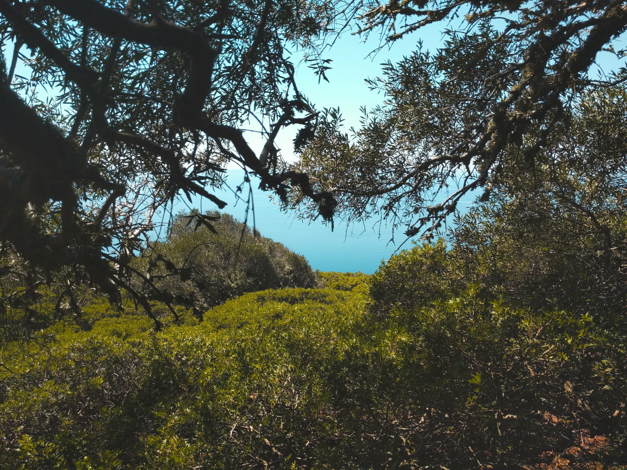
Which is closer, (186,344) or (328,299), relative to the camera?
(186,344)

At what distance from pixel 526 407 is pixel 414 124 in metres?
3.43

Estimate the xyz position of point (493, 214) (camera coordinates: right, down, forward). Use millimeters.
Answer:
(2593, -298, 5027)

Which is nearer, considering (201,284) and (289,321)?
(201,284)

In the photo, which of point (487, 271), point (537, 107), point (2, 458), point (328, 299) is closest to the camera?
point (2, 458)

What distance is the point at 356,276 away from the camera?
1953 cm

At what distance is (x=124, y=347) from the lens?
5414mm

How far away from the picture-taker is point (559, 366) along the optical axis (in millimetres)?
2787

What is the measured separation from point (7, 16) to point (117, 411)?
4089 millimetres

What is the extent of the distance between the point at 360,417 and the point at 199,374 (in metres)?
2.35

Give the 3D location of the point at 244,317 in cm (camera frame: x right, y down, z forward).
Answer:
(-162, 193, 818)

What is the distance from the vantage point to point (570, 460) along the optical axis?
3410 mm

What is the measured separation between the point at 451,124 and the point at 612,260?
8.51 ft

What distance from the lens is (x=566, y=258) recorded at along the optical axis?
15.0ft

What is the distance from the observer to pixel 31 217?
125 inches

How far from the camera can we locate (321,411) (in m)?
3.53

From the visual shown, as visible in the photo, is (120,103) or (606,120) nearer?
(120,103)

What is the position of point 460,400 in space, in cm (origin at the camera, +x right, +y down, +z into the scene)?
(128, 145, 305)

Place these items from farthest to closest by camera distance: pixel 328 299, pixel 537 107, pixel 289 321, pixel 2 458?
1. pixel 328 299
2. pixel 289 321
3. pixel 537 107
4. pixel 2 458

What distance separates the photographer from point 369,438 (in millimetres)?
3248

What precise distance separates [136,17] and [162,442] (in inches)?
164

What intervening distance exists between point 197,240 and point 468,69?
14.1 metres

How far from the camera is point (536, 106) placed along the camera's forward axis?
3807 millimetres
